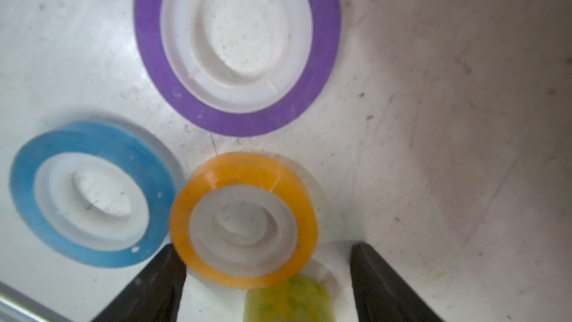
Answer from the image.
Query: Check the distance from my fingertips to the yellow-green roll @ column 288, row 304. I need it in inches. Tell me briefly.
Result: Approximately 0.6 inches.
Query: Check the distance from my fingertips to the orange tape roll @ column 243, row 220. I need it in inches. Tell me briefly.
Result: Approximately 0.8 inches.
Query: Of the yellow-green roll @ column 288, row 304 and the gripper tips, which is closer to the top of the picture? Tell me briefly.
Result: The gripper tips are closer to the top edge than the yellow-green roll @ column 288, row 304.
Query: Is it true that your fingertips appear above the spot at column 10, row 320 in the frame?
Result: Yes.
